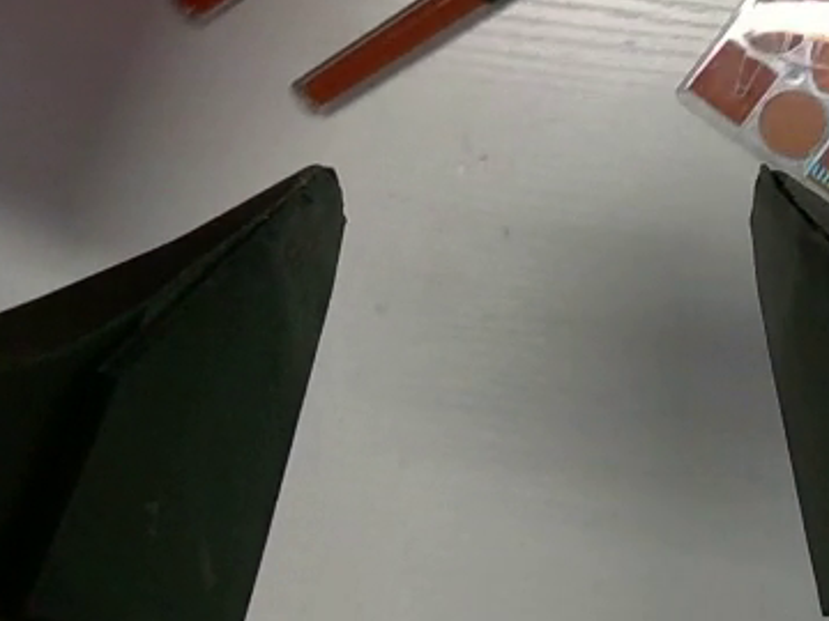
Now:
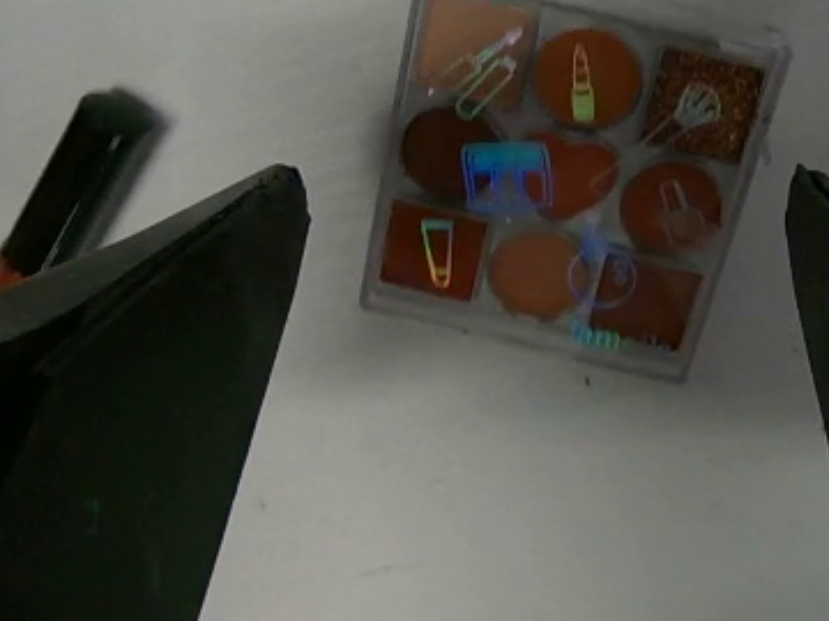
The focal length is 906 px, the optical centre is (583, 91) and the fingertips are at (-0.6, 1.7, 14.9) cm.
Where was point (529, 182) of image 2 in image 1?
[816, 58]
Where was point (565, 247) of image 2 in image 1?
[820, 110]
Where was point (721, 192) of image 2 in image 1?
out of view
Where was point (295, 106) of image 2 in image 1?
out of view
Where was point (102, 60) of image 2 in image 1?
out of view
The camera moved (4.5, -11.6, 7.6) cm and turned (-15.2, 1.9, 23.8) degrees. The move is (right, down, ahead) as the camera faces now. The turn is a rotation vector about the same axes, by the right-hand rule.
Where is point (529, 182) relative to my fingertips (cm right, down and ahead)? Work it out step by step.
Same point in image 1: (816, 58)
Lens distortion: small
Corrected for the turn = (816, 58) rotated by (15.2, -1.9, -23.8) degrees = (712, -275)
Parallax in y = -275 − 182 = -457 px
Pixels from centre = -275 − 91 = -366 px
Depth = (focal length × move down − pixels from centre × move ahead) ÷ parallax = (906 × (-11.6) − (-366) × 7.6) ÷ (-457) = (-10509.6 − (-2781.6)) ÷ (-457) = -7728 ÷ (-457) = 16.9 cm
Right of the camera = (x − centre x) × depth ÷ focal length = (529 − 583) × 16.9 ÷ 906 = -1.0 cm
Down from the camera = (y − centre y) × depth ÷ focal length = (182 − 91) × 16.9 ÷ 906 = 1.7 cm
Offset = (right, down, depth) − fingertips = (-1.0, 1.7, 16.9) − (-0.6, 1.7, 14.9) = (-0.4, 0.0, 2.0) cm
Between the fingers? maybe
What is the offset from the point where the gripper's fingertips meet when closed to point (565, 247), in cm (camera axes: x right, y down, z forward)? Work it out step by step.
Same point in image 1: (820, 110)
Lens distortion: small
Corrected for the turn = (820, 110) rotated by (15.2, -1.9, -23.8) degrees = (735, -223)
Parallax in y = -223 − 247 = -470 px
Pixels from centre = -223 − 91 = -314 px
Depth = (focal length × move down − pixels from centre × move ahead) ÷ parallax = (906 × (-11.6) − (-314) × 7.6) ÷ (-470) = (-10509.6 − (-2386.4)) ÷ (-470) = -8123.2 ÷ (-470) = 17.3 cm
Right of the camera = (x − centre x) × depth ÷ focal length = (565 − 583) × 17.3 ÷ 906 = -0.3 cm
Down from the camera = (y − centre y) × depth ÷ focal length = (247 − 91) × 17.3 ÷ 906 = 3.0 cm
Offset = (right, down, depth) − fingertips = (-0.3, 3.0, 17.3) − (-0.6, 1.7, 14.9) = (0.3, 1.3, 2.4) cm
Between the fingers? no
